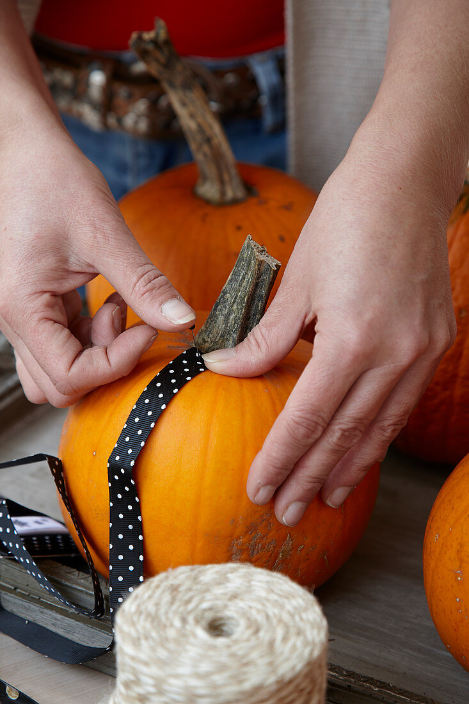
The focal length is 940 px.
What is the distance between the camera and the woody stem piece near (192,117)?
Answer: 661 mm.
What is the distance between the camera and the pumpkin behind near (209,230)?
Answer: 651 mm.
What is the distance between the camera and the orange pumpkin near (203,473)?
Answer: 477 mm.
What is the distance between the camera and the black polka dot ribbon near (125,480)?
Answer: 480 mm.
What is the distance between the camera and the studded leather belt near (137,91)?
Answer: 752 mm.
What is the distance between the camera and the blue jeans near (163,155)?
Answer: 815 mm.
